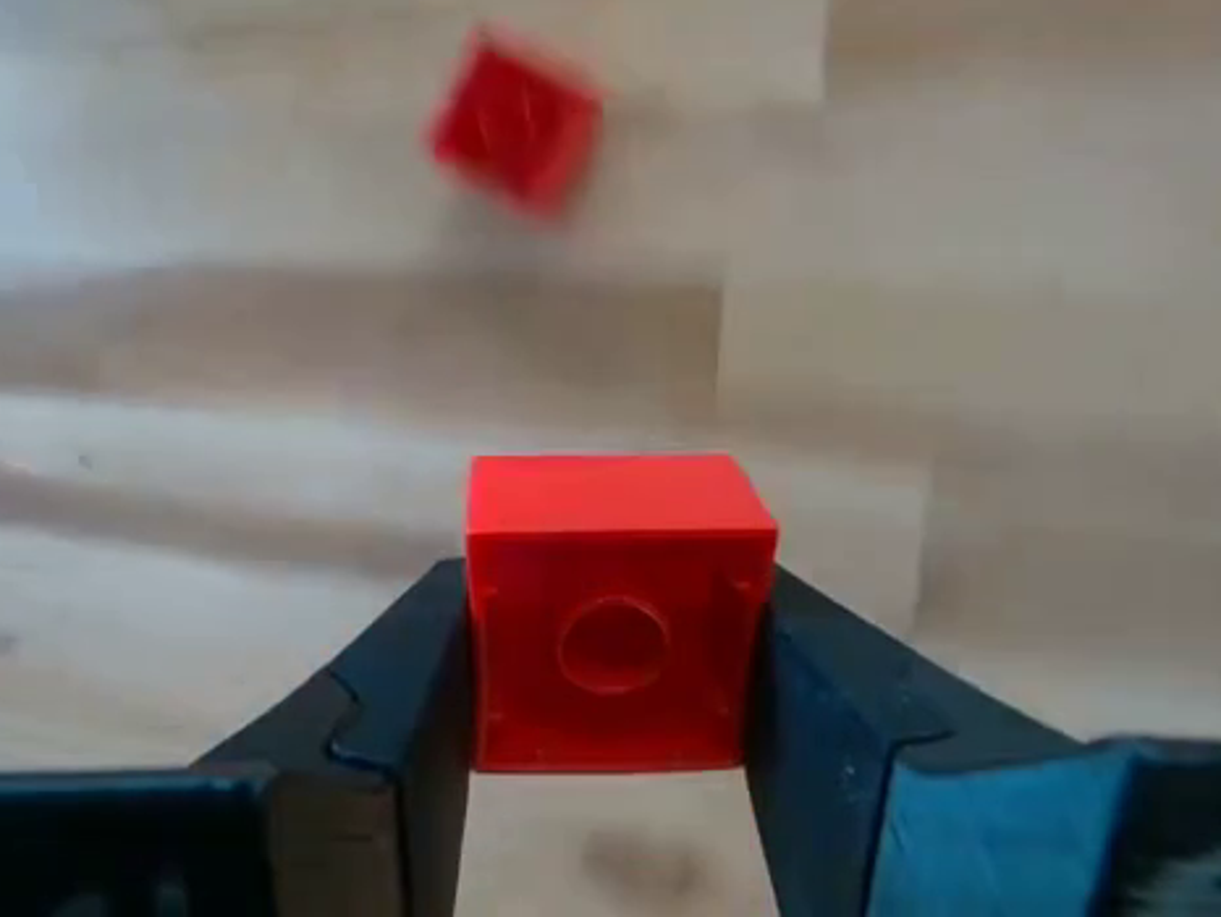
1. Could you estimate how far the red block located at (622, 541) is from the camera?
~85 mm
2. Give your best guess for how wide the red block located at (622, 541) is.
~29 mm
